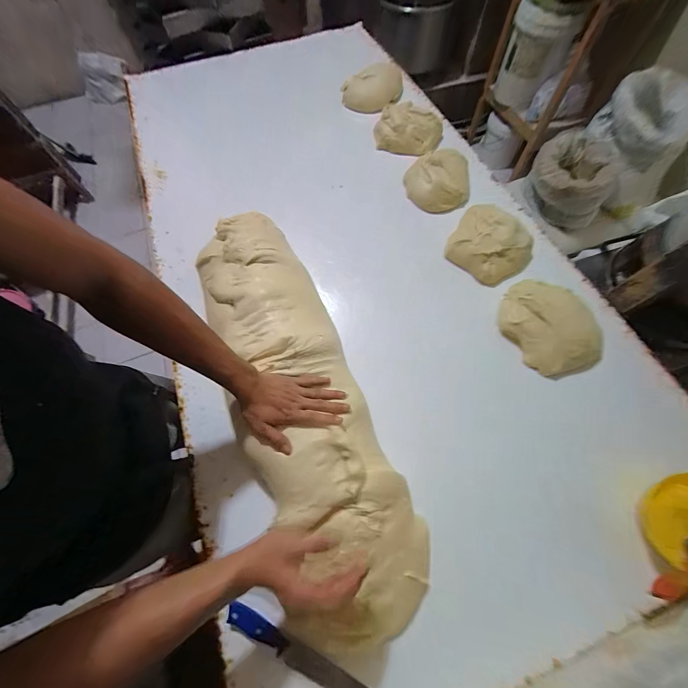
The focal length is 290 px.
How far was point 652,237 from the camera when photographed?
2.289 feet

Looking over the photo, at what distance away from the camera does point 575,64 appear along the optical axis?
1242 mm

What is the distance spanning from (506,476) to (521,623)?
0.803ft

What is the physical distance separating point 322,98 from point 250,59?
35.0 cm

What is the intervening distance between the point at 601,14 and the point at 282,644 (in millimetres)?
2024

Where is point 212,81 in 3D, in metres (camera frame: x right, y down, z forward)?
(-0.563, -1.124, 1.254)

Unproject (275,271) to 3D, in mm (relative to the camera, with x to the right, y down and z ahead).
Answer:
(-147, -156, 631)

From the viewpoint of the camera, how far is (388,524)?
484mm

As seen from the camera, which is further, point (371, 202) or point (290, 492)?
point (371, 202)

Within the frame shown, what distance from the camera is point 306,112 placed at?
1142 millimetres

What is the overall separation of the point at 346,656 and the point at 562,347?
668mm

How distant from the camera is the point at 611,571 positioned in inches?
19.88

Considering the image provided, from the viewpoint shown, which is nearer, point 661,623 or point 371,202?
point 661,623

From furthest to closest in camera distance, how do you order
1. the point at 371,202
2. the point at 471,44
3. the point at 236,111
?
the point at 471,44
the point at 236,111
the point at 371,202

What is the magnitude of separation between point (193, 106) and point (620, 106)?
181.1cm

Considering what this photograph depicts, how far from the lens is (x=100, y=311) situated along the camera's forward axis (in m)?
0.37

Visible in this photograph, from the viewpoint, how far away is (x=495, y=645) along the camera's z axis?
1.666ft

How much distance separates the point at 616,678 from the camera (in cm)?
40.6

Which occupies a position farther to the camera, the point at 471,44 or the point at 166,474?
the point at 471,44

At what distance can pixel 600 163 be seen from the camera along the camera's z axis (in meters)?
1.23

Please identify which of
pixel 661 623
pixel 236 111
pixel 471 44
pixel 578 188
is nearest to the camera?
pixel 661 623

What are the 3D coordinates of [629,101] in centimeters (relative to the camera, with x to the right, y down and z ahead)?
(109.3, -92.8, 112.3)

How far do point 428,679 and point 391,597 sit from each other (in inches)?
6.88
